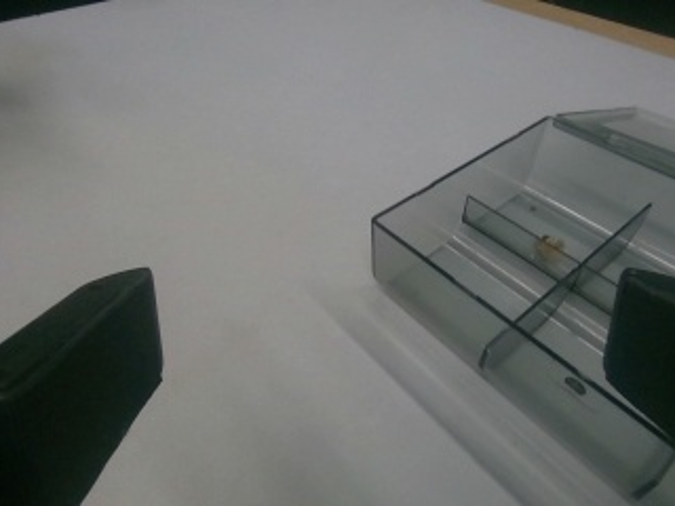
Q: How far does pixel <95, 287> sit from pixel <55, 89> in m? Just the number.
A: 0.374
Q: Is pixel <95, 287> set back farther from the camera than pixel <338, 275>? (Y/N)
A: N
Q: Tell me: pixel <55, 89> or pixel <465, 127>, which is nearer the camera?
A: pixel <465, 127>
Q: camera to pixel <74, 171> distance pls
Answer in m. Just the number.
A: 0.287
Q: What is the depth value of pixel <271, 351> in m? Just the number.
A: 0.191
Q: If I'm looking through this camera, how far away is pixel <555, 83> in m? Just the number.
A: 0.349
